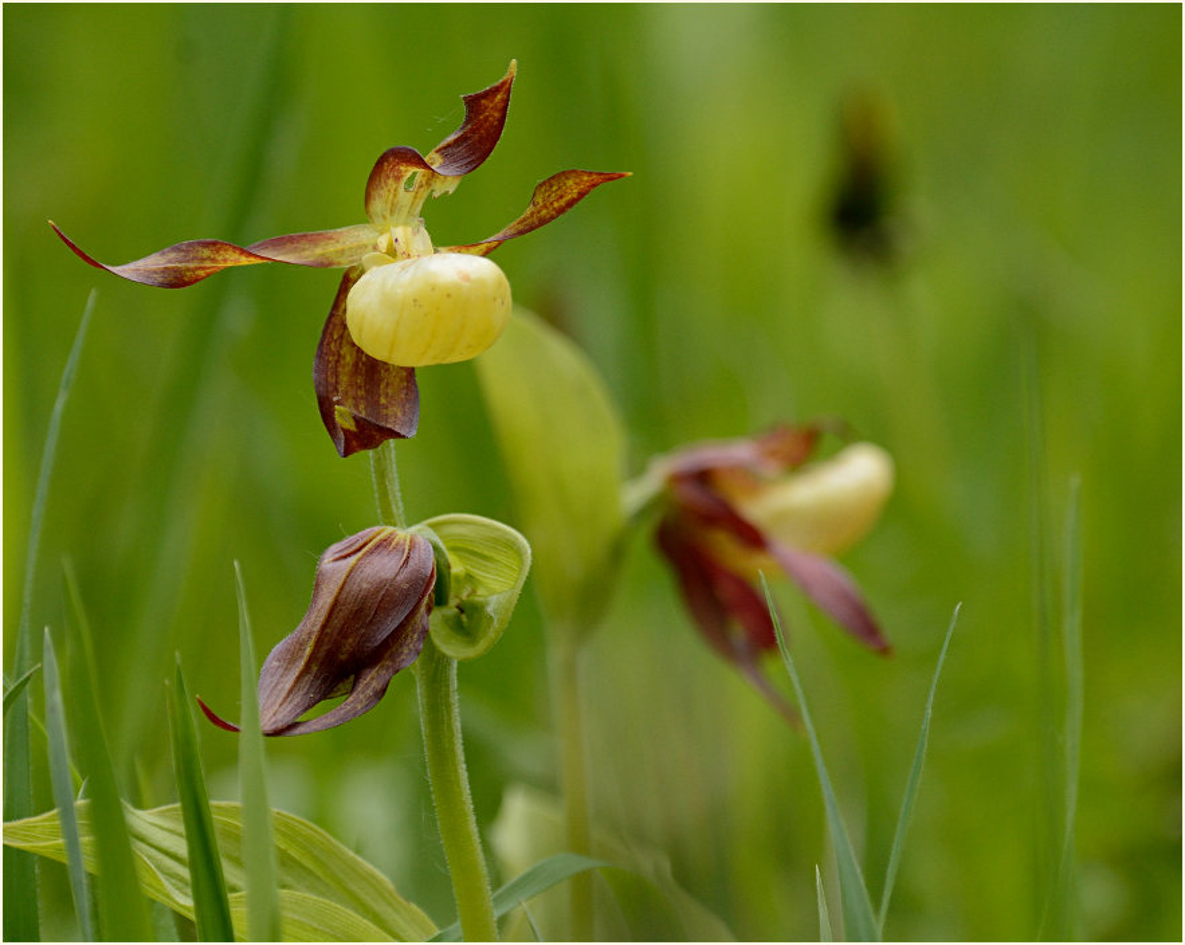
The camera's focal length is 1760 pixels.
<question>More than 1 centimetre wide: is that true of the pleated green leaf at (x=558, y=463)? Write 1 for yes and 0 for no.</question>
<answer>1</answer>
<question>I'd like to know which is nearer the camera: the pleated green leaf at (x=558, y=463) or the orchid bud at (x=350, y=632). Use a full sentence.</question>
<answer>Measured from the camera, the closer of the pleated green leaf at (x=558, y=463) and the orchid bud at (x=350, y=632) is the orchid bud.</answer>
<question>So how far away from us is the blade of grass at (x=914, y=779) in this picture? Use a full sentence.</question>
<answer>Looking through the camera, the blade of grass at (x=914, y=779) is about 23.0 centimetres away.</answer>
